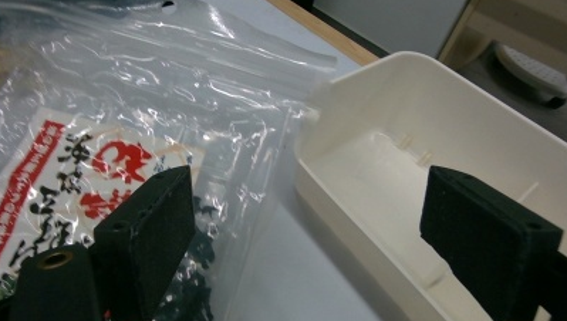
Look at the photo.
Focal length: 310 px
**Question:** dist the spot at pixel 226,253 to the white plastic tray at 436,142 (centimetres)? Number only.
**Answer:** 21.1

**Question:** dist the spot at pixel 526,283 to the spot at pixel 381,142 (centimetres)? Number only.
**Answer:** 25.7

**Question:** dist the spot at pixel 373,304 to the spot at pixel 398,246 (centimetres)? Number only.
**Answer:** 5.1

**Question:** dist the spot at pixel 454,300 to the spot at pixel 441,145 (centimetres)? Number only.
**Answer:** 13.2

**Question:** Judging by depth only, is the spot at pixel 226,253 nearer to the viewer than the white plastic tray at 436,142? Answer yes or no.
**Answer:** Yes

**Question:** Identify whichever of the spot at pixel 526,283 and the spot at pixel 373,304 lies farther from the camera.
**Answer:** spot at pixel 373,304

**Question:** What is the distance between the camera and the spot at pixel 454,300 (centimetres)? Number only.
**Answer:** 22.2

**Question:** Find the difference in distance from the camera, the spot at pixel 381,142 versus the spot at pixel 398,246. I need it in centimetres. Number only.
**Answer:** 7.0

